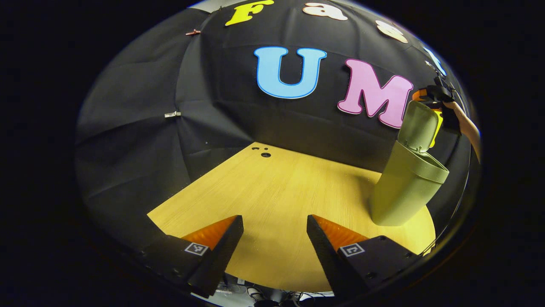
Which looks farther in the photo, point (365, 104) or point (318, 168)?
point (318, 168)

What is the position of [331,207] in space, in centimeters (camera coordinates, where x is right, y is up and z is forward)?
(20.7, -20.1, 42.7)

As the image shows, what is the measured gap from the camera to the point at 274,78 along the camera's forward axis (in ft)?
1.74

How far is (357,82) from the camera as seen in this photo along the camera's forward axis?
0.42 m

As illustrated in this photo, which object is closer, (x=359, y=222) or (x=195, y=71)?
(x=359, y=222)

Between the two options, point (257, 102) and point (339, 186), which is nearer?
point (339, 186)

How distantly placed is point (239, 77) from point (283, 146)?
1.643 ft

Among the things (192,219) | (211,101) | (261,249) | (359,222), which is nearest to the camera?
(261,249)

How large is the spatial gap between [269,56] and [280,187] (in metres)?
0.66

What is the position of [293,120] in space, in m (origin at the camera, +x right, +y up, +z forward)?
(0.100, 0.213, 0.649)

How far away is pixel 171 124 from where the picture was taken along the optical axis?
0.57 m

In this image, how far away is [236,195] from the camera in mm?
439

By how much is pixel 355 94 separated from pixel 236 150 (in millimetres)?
778

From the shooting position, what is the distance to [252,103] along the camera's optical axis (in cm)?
65.6

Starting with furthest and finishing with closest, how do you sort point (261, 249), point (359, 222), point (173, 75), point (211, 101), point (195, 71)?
1. point (211, 101)
2. point (195, 71)
3. point (173, 75)
4. point (359, 222)
5. point (261, 249)

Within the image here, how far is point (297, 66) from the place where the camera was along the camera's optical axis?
0.47 meters

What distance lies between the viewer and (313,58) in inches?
16.63

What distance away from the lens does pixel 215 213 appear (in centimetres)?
35.0

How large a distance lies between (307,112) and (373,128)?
341 millimetres

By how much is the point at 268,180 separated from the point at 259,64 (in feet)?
1.99

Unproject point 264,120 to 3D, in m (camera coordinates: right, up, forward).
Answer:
(-0.050, 0.230, 0.705)

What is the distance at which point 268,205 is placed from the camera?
416 millimetres

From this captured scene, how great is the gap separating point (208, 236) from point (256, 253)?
240 mm
